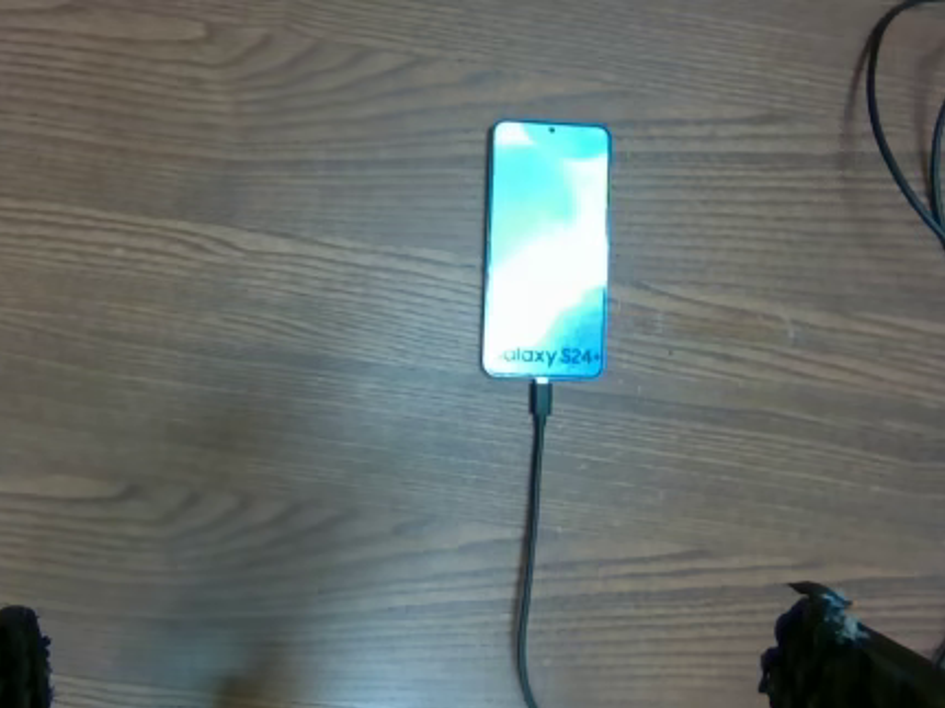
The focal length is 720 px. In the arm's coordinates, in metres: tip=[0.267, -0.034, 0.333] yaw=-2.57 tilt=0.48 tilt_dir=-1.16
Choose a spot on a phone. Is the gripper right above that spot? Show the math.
Phone: at (551, 156)
Where the gripper would land: (339, 458)
Offset right in the image ≈ 0.128 m
Offset up in the image ≈ 0.188 m
Image right, in the arm's axes = (cos(yaw), sin(yaw)) = (cos(-2.57), sin(-2.57)) = (-0.841, -0.541)
Image up, in the arm's axes = (-sin(yaw), cos(yaw)) = (0.541, -0.841)
Move = offset right * image right + offset up * image up = 0.128 * (-0.841, -0.541) + 0.188 * (0.541, -0.841) = (-0.006, -0.227) m
Target = tip + move = (0.267, -0.034) + (-0.006, -0.227) = (0.261, -0.261) m
Distance to move = sqrt((-0.006)^2 + (-0.227)^2) = 0.227 m
Lined up (within 0.02 m)? 0.227 >= 0.02, so no
